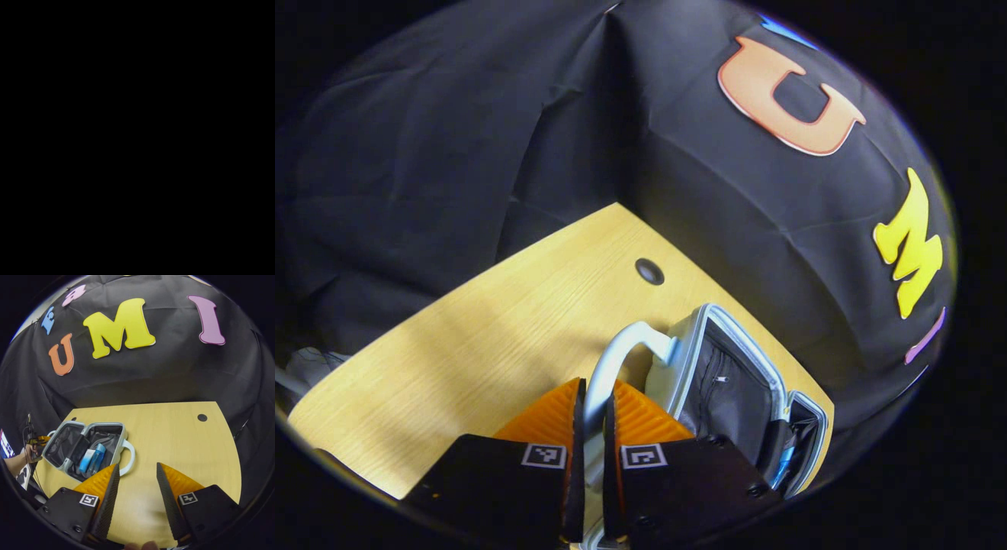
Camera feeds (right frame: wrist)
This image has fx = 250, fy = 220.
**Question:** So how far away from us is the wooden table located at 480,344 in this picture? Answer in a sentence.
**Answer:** It's about 15.0 cm away.

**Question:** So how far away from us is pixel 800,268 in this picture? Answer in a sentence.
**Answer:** It's about 40.6 cm away.

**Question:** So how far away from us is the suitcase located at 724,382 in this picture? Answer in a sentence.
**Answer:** It's about 24.5 cm away.

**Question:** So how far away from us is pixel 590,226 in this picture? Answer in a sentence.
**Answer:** It's about 35.1 cm away.

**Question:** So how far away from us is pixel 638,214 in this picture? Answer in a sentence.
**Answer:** It's about 46.4 cm away.

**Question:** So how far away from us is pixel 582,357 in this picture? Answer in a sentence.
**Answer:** It's about 20.4 cm away.

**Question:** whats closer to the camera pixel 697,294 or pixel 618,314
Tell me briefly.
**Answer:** Pixel 618,314, I think.

